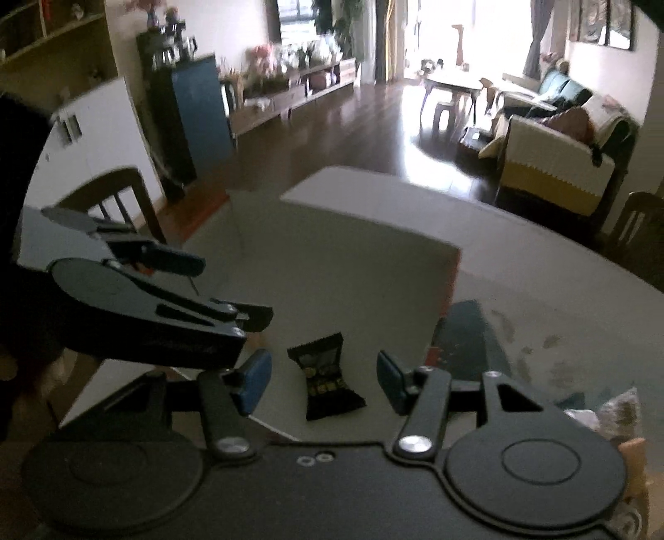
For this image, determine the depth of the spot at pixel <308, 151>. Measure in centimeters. The depth is 225.3 centimeters.
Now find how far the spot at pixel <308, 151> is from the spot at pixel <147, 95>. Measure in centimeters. They're about 132.5 centimeters apart.
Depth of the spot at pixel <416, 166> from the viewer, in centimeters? Around 207.5 centimeters.
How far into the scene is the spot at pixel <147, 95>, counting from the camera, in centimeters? It's about 160.4 centimeters away.
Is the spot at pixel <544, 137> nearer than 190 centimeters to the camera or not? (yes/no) yes
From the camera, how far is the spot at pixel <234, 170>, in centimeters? About 210.2 centimeters.
